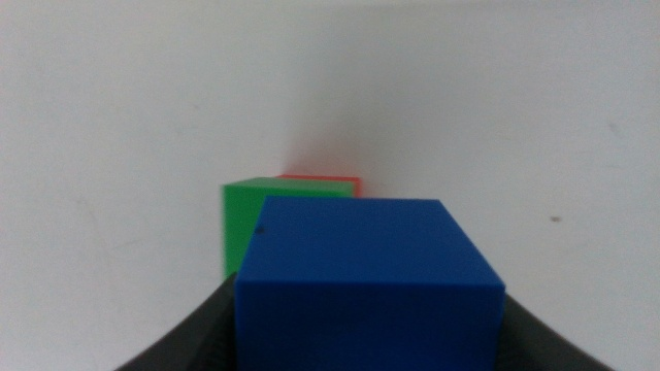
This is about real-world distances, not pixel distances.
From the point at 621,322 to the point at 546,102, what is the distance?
13.3cm

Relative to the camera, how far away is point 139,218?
291mm

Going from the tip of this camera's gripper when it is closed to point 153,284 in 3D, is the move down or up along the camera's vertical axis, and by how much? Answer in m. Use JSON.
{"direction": "down", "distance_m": 0.031}

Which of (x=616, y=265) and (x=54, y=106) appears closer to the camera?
(x=616, y=265)

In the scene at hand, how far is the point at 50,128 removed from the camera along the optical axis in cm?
28.9

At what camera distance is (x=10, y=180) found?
0.293m

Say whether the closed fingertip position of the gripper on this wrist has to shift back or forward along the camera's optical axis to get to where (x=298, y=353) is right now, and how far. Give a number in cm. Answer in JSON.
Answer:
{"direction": "back", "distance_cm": 2.4}

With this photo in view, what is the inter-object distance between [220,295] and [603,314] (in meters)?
0.252

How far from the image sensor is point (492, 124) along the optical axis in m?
0.267

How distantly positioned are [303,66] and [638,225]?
0.210 metres

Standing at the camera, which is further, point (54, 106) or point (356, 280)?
point (54, 106)

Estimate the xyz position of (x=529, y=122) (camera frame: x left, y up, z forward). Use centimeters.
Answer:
(-11.3, 3.5, 26.5)

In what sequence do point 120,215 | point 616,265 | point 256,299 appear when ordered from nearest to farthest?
point 256,299 < point 616,265 < point 120,215

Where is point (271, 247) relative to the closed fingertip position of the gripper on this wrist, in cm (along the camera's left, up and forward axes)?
(2.0, 1.7, -1.3)

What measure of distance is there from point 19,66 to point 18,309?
0.508 ft

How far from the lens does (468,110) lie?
26.8 centimetres

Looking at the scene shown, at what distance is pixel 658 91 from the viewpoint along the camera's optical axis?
0.834 feet

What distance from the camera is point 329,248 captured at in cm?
10.6

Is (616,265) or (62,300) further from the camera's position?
(62,300)

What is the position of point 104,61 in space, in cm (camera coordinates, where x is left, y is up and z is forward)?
(13.6, 7.4, 28.3)

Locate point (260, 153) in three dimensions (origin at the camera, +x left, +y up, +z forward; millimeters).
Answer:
(42, 19, 280)

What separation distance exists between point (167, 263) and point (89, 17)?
0.512 feet

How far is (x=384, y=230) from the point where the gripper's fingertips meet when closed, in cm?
2.1

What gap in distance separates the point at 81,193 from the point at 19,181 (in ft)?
0.140

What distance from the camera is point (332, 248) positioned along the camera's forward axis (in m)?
0.106

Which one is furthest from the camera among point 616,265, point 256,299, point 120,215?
point 120,215

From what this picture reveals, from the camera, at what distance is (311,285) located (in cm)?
9.1
